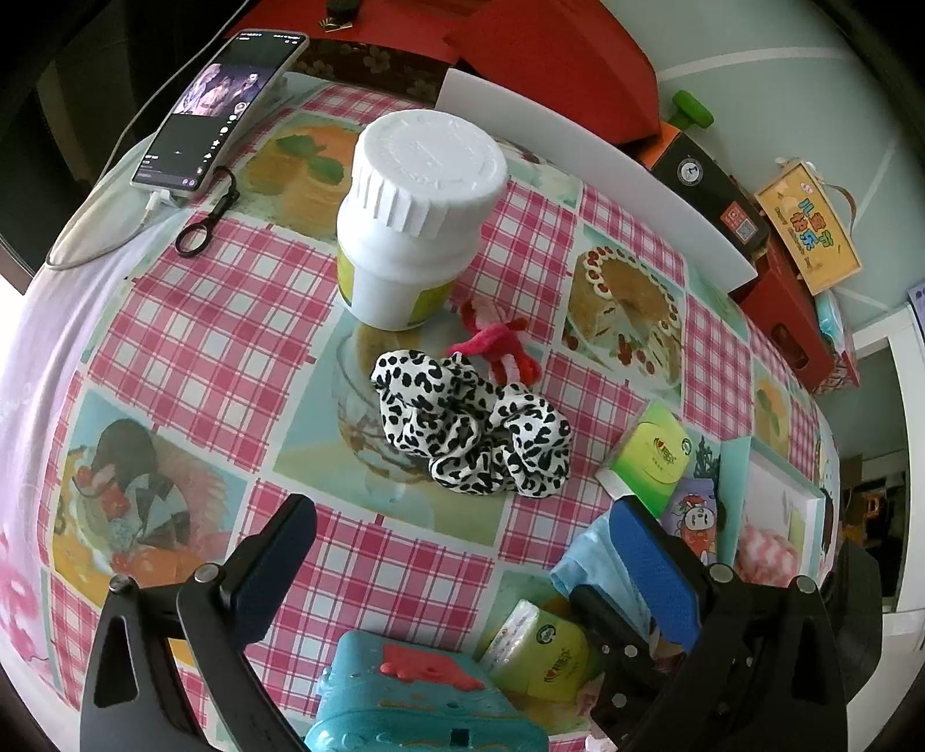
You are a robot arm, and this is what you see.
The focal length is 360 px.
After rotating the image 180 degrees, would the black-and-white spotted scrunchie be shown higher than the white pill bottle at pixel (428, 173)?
Yes
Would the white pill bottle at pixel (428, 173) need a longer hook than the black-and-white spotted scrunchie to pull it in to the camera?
No
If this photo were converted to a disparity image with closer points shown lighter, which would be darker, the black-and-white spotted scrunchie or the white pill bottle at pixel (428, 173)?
The black-and-white spotted scrunchie
